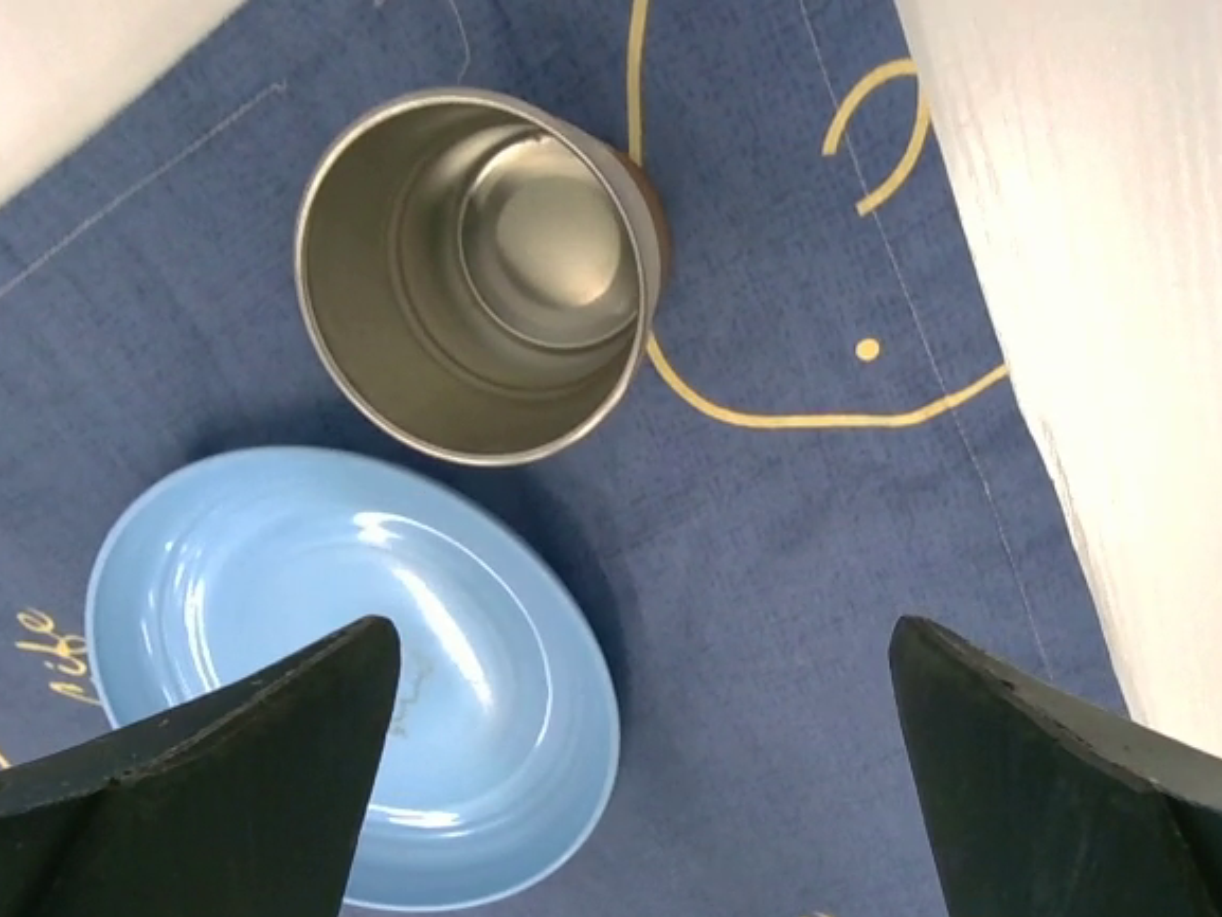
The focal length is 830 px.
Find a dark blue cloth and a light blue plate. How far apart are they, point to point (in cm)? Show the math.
Dark blue cloth: pixel (744, 545), depth ≈ 27.8 cm
Light blue plate: pixel (261, 549), depth ≈ 29.8 cm
Offset across the image ≈ 17.2 cm
Depth offset = 29.8 − 27.8 = 2.0 cm
Straight-line distance = √(offset across the image² + depth offset²) = √(17.2² + 2.0²) = 17.3 cm
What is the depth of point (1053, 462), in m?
0.26
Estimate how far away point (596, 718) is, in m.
0.29
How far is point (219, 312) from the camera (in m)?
0.27
